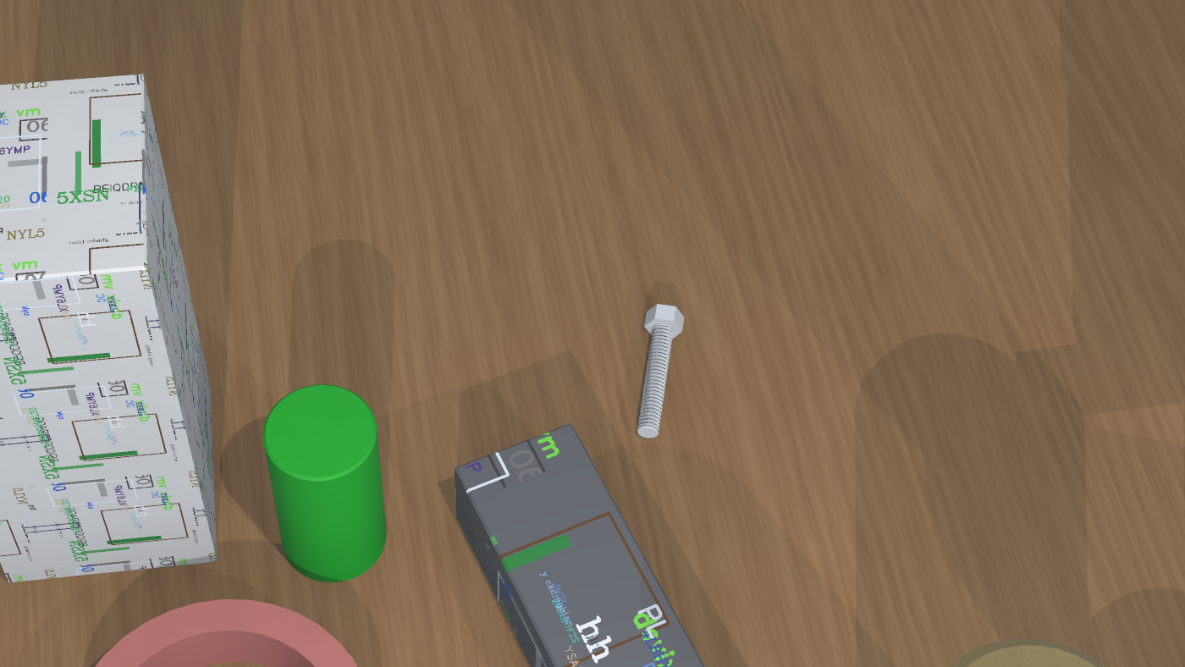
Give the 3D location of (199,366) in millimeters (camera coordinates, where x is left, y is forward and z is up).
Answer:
(137, 718, -11)

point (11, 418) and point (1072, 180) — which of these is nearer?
point (11, 418)

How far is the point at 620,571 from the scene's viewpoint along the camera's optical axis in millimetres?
683

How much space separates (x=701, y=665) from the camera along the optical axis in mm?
665

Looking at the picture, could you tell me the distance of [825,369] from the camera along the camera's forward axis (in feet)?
2.540

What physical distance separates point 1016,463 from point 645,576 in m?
0.159

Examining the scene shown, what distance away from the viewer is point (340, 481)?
2.168ft

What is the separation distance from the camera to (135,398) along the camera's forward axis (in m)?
0.627

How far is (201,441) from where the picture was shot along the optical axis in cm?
70.1

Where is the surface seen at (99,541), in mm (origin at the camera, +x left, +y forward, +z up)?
(167, 695, -70)

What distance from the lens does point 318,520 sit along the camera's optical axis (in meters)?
0.678

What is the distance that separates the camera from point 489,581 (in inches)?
28.18

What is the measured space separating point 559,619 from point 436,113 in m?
0.253

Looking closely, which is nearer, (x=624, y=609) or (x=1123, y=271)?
(x=624, y=609)

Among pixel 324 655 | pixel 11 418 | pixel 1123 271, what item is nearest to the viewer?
pixel 11 418

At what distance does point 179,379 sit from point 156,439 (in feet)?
0.075

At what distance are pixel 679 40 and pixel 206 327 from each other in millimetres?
237
